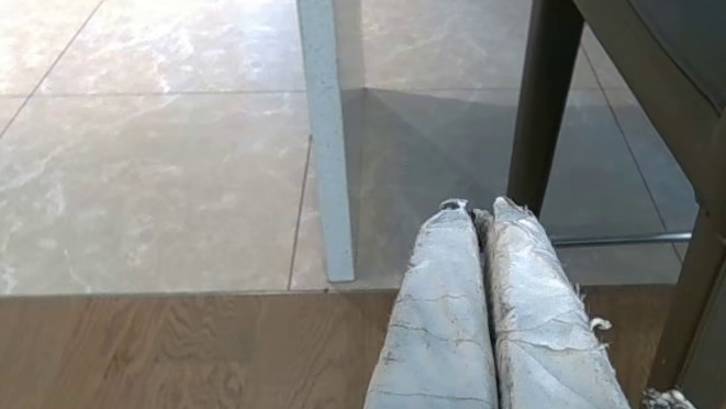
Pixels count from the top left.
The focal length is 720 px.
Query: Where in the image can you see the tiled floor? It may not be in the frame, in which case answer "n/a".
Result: 148,139
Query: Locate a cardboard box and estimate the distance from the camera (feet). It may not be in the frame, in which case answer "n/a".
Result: n/a
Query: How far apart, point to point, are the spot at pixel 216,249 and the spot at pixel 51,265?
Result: 0.8 ft
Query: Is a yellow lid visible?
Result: No
